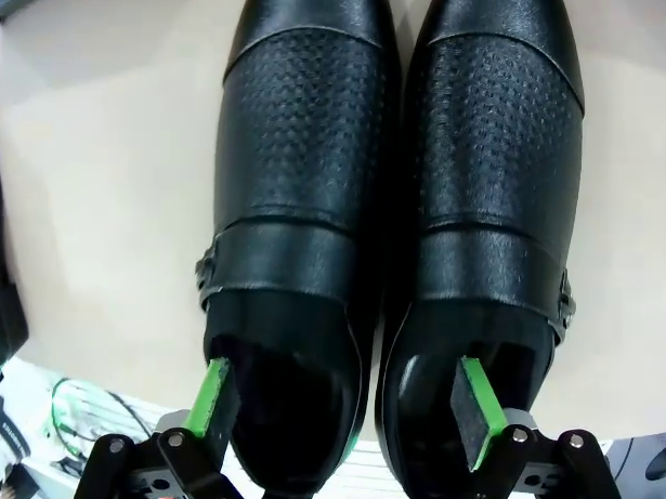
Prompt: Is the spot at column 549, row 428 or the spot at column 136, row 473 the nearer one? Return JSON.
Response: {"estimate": "spot at column 136, row 473"}

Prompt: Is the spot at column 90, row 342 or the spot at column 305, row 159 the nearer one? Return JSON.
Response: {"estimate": "spot at column 305, row 159"}

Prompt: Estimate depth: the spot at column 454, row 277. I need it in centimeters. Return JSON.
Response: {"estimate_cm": 11.9}

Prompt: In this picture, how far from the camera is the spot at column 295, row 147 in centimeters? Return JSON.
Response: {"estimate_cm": 12.9}

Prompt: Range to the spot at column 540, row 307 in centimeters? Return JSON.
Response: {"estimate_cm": 11.6}

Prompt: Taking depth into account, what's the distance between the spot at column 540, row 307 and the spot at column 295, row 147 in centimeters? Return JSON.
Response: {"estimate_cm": 9.9}

